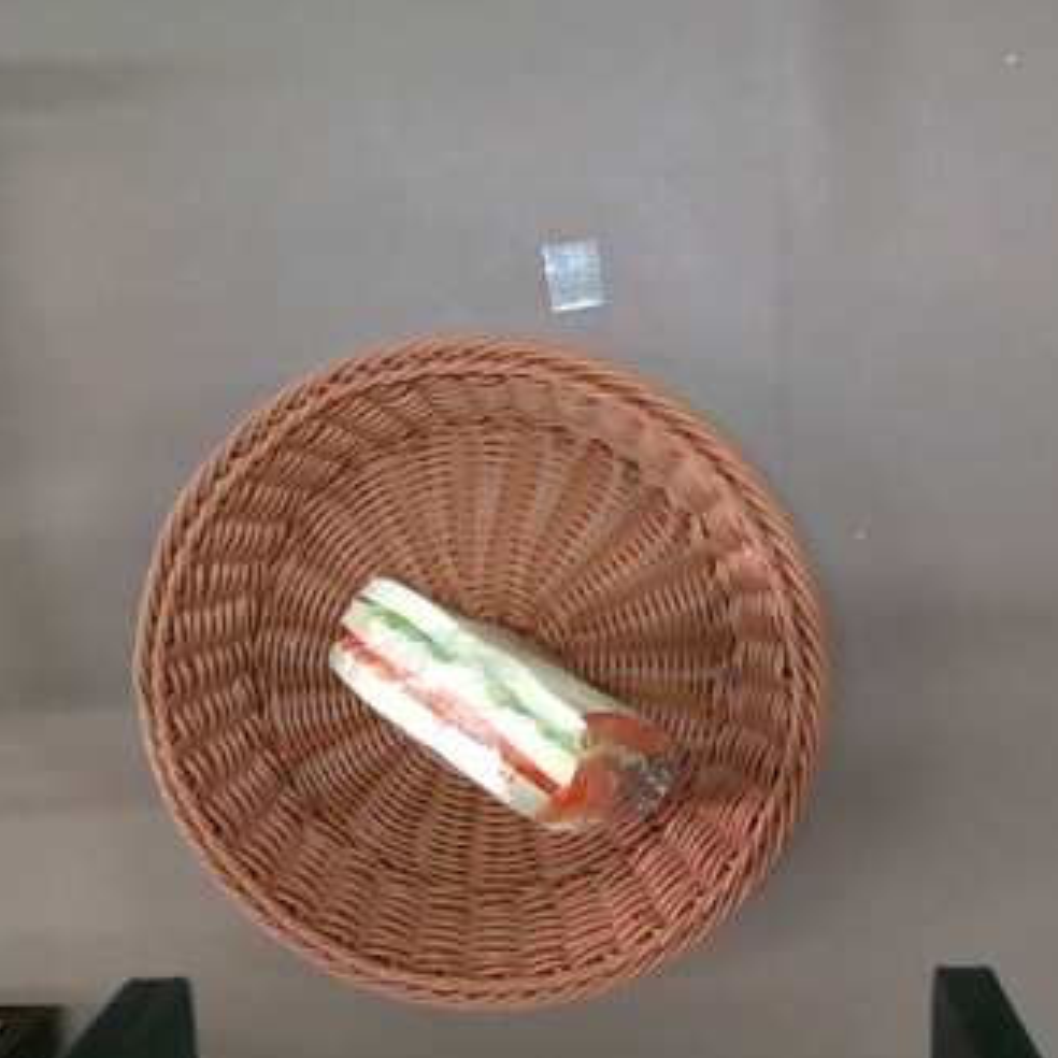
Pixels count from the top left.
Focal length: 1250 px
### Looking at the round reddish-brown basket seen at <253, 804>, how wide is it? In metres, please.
roughly 0.292 metres

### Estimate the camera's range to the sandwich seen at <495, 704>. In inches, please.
Roughly 19.2 inches.

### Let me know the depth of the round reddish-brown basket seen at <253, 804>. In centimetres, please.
Close to 56.4 centimetres.

